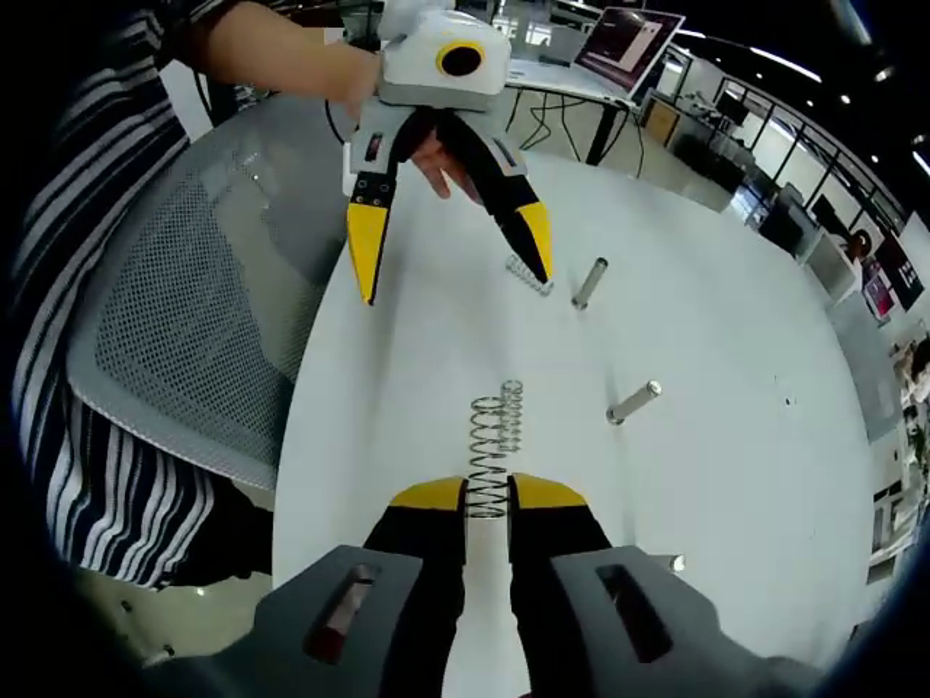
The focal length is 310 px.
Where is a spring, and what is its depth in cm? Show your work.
Location: (496, 415)
Opposite edges: (469, 448), (517, 450)
Span in the image = sqrt((517 - 469)**2 + (450 - 448)**2) = 48 px
Real span ~ 3.4 cm
Depth = focal length * real span / span in the image = 310 * 3.4 / 48 = 22.0 cm
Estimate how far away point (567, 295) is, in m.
0.290
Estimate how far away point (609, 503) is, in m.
0.189
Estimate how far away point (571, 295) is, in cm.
29.1
